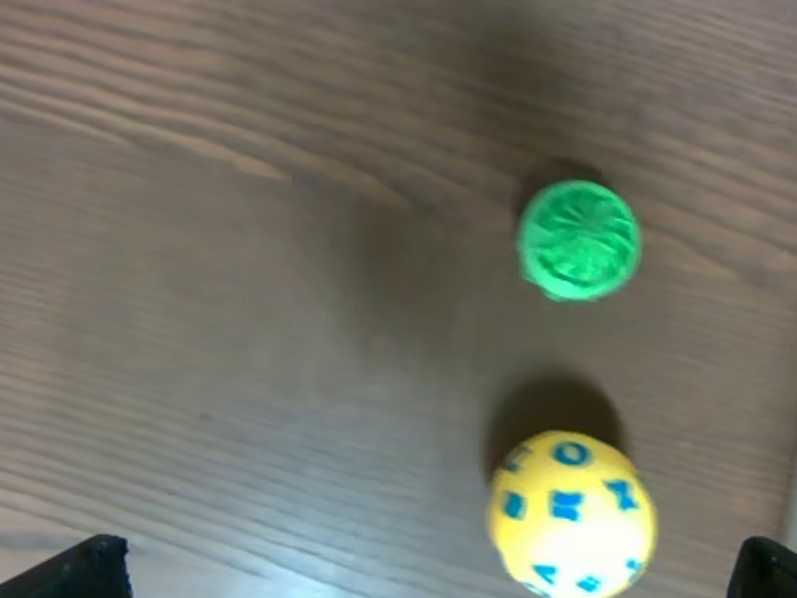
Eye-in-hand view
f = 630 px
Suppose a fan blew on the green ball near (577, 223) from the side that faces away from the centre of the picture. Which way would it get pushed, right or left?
left

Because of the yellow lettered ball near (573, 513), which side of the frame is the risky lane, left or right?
right

